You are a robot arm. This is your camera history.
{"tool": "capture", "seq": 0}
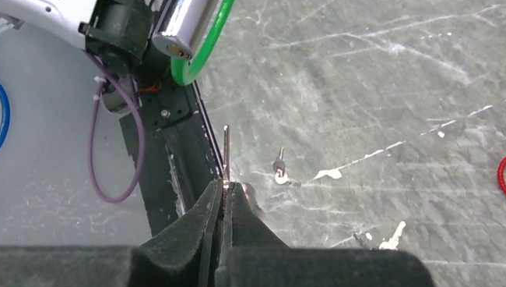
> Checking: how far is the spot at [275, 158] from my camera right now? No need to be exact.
44 centimeters
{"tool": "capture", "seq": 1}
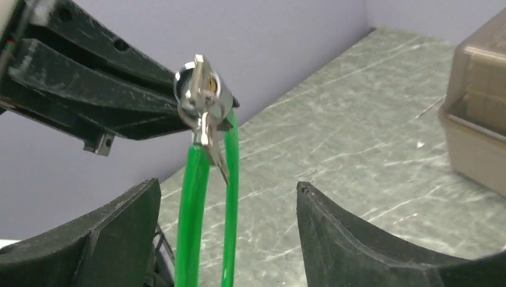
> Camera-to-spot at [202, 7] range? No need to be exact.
64 centimeters
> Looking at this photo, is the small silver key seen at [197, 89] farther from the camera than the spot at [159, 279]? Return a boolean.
False
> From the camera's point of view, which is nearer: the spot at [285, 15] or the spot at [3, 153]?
The spot at [3, 153]
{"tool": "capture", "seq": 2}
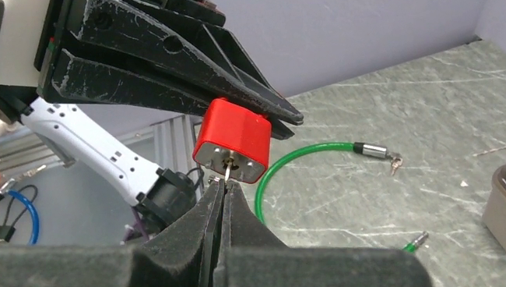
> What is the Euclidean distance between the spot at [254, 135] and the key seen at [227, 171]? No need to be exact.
2 centimeters
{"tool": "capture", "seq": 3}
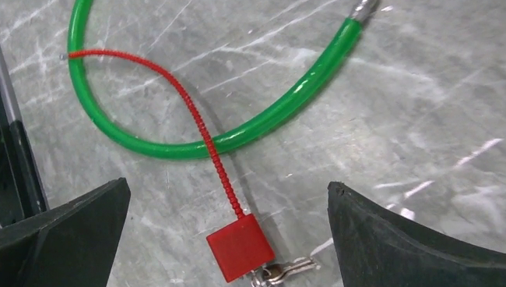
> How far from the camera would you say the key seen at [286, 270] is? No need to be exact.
21 centimeters
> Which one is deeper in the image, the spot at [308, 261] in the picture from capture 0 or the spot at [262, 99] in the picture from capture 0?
The spot at [262, 99] in the picture from capture 0
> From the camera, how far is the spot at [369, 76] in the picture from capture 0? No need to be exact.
43 centimeters
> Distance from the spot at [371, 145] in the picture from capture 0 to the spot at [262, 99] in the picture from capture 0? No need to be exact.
15 centimeters
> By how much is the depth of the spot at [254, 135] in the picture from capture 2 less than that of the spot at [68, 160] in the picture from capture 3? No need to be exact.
15 centimeters
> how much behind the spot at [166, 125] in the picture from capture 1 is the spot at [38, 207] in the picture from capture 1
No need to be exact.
41 centimeters
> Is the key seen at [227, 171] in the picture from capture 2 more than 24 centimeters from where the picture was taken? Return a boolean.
False
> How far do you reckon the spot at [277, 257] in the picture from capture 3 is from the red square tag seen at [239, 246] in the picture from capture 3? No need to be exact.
3 centimeters
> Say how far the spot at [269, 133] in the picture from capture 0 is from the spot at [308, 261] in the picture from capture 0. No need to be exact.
42 centimeters
